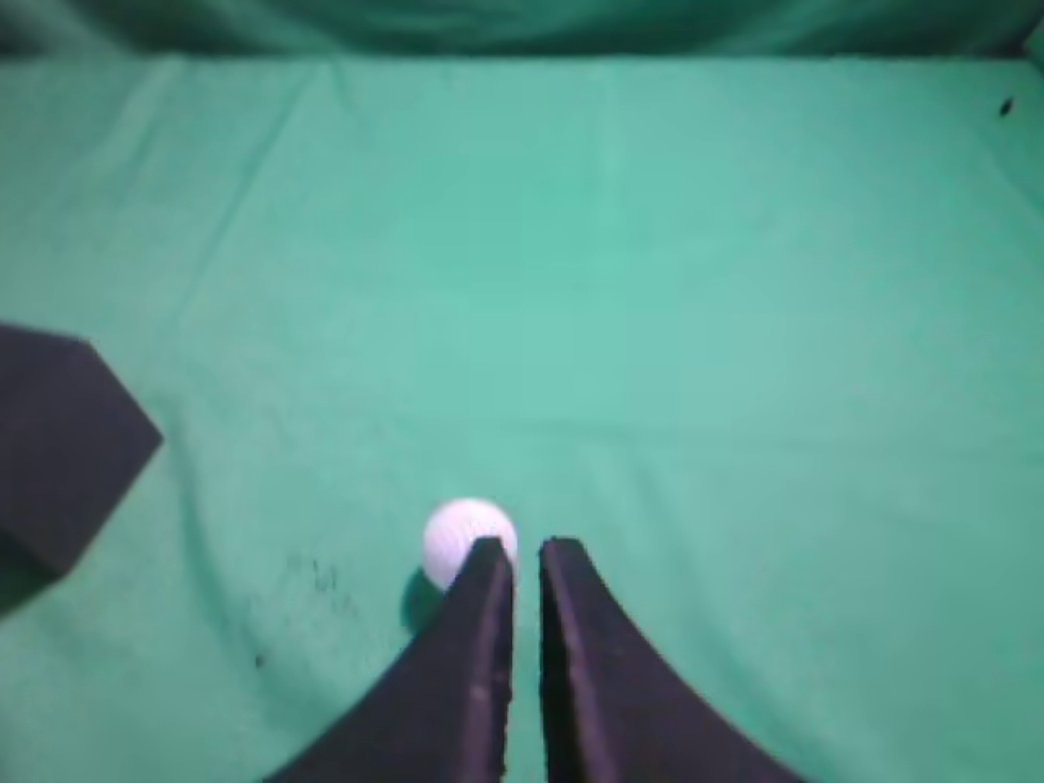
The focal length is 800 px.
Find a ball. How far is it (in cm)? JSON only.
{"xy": [459, 522], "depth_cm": 32.0}
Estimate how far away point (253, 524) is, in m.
0.368
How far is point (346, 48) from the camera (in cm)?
66.1
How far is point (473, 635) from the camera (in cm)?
8.6
